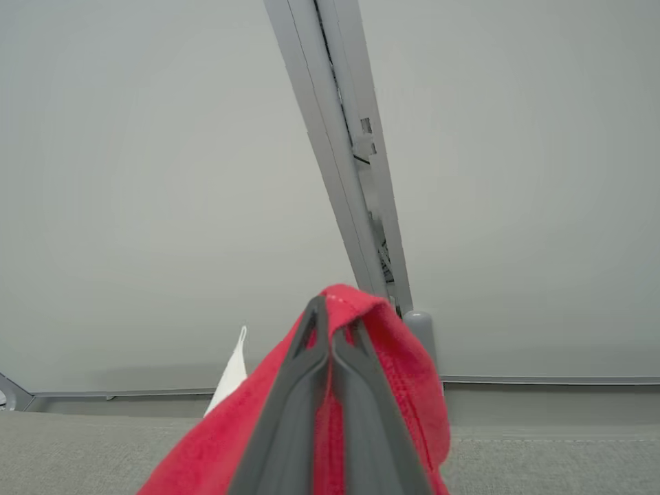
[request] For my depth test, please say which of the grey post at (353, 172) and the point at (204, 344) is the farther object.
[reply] The point at (204, 344)
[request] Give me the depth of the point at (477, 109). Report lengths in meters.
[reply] 0.289 m
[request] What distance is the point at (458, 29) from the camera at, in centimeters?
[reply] 25.8 cm
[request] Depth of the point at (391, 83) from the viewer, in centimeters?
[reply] 29.0 cm
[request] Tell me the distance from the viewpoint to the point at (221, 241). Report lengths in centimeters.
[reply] 41.5 cm
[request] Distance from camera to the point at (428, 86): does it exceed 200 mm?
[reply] Yes
